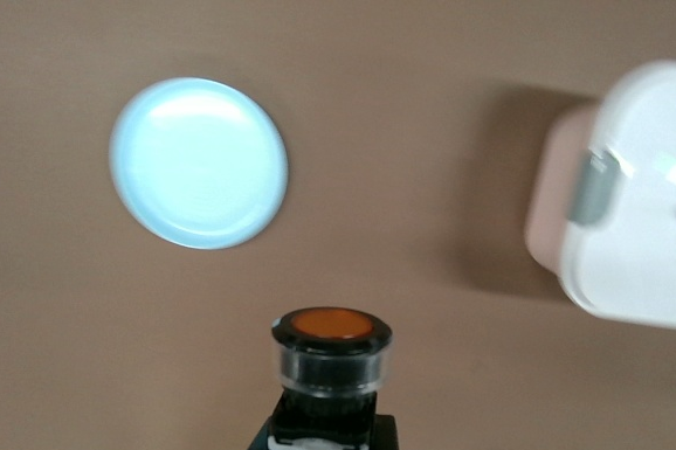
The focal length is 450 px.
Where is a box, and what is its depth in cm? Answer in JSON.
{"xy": [645, 198], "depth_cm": 42.5}
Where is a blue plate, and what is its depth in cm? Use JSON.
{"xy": [199, 163], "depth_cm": 51.9}
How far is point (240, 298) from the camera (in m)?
0.57
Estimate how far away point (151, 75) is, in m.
0.49
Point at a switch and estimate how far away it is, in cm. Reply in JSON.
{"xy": [330, 351], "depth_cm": 11.7}
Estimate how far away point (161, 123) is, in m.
0.50
